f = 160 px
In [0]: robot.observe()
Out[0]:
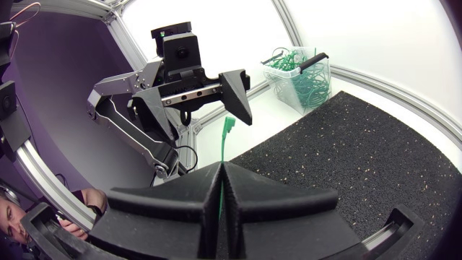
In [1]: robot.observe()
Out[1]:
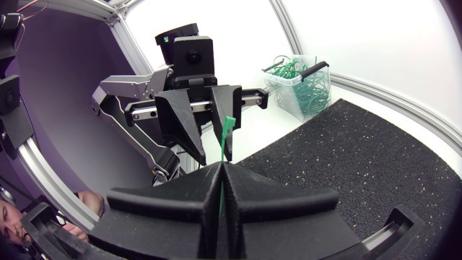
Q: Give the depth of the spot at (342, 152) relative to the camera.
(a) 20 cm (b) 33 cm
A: (b)
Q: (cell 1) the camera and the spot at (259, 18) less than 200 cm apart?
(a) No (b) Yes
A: (b)
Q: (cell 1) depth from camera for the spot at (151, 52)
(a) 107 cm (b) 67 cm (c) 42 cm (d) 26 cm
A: (b)
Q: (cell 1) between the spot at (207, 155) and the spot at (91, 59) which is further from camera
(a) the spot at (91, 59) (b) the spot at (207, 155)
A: (a)
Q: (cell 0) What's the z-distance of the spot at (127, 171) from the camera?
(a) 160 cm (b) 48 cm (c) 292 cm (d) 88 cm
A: (a)
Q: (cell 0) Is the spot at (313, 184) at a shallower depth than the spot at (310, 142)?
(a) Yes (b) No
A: (a)
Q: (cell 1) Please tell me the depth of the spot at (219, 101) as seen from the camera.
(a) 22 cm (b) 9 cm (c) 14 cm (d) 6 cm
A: (c)
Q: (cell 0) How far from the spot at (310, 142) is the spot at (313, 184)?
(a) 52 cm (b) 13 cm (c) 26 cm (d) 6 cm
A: (b)
